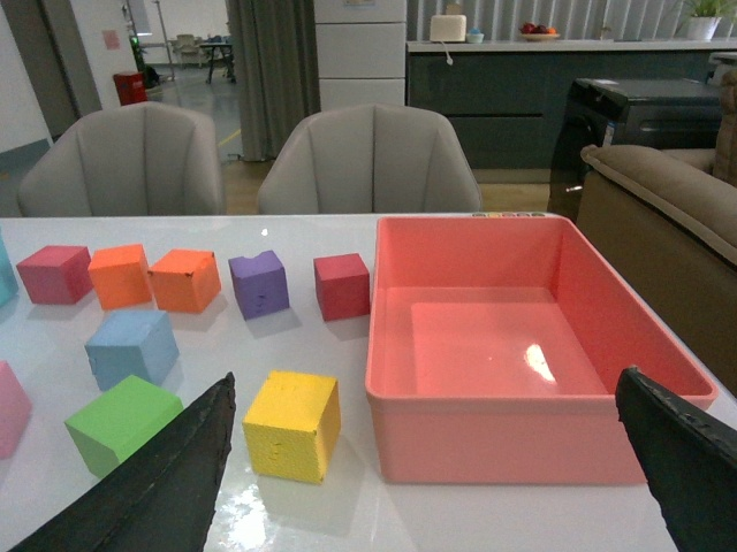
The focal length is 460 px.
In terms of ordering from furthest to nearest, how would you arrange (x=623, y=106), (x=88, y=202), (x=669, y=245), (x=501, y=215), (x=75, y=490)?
(x=623, y=106) > (x=669, y=245) > (x=88, y=202) > (x=501, y=215) > (x=75, y=490)

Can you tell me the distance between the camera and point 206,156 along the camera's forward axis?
0.992m

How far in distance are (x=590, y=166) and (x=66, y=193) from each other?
1.625 m

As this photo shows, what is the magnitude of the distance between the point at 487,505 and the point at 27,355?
0.528m

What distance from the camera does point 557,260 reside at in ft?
1.975

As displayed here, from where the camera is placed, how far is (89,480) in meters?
0.384

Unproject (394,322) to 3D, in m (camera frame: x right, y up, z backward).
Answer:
(0.032, -0.051, -0.571)

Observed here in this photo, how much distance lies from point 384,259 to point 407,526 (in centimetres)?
32.1

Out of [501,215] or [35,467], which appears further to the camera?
[501,215]

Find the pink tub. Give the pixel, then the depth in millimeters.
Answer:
(507, 443), 338 millimeters

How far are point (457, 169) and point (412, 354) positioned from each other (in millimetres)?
566

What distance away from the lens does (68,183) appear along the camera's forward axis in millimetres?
1039

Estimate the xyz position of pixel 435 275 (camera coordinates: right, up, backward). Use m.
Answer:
(0.091, 0.008, -0.629)

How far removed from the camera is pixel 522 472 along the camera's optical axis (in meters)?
0.357

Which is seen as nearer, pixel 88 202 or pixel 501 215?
pixel 501 215

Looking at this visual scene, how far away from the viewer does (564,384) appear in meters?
0.469

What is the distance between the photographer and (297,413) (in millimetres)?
355

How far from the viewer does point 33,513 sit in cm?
36.0
